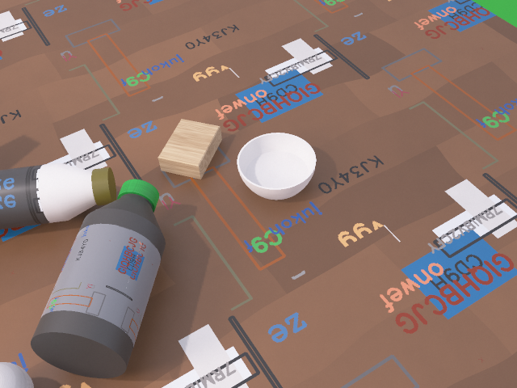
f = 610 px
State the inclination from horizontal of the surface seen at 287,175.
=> Approximately 0 degrees
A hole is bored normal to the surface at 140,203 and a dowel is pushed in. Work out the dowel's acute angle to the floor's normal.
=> Approximately 45 degrees
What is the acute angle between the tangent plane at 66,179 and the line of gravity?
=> Approximately 63 degrees
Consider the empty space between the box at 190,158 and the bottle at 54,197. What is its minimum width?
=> Approximately 1.6 inches
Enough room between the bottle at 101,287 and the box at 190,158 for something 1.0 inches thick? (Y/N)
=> Y
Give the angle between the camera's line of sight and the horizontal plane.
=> Approximately 49 degrees
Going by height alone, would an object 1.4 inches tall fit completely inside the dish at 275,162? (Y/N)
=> N
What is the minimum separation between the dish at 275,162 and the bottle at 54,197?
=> Approximately 4.1 inches
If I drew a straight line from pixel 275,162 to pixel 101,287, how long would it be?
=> Approximately 7.9 inches
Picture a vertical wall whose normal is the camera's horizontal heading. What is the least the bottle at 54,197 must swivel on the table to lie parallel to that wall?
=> Approximately 7 degrees
